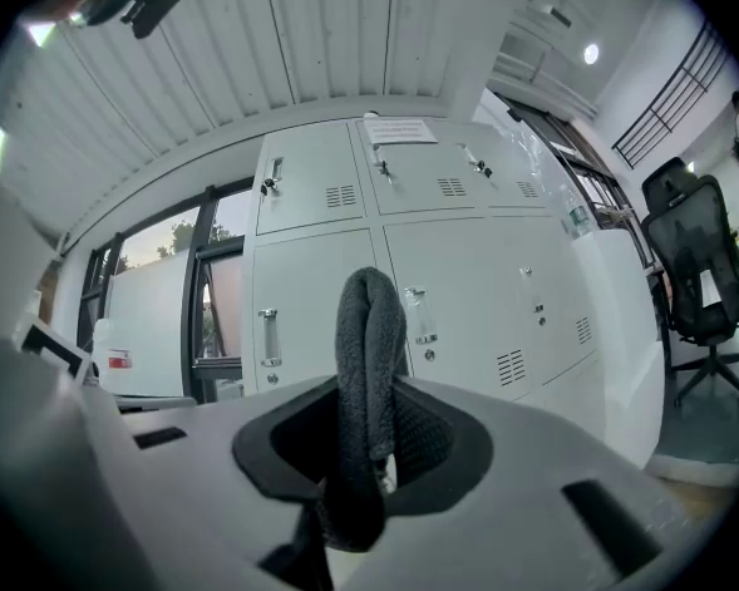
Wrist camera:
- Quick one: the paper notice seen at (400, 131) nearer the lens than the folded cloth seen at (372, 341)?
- no
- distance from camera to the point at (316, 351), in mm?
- Its depth is about 335 millimetres.
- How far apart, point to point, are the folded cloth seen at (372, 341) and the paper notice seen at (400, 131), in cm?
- Roughly 68 centimetres.
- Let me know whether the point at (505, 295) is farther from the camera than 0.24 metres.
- yes
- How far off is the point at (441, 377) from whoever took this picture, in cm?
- 33 centimetres.
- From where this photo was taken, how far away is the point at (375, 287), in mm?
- The camera is 119 millimetres from the point at (375, 287).
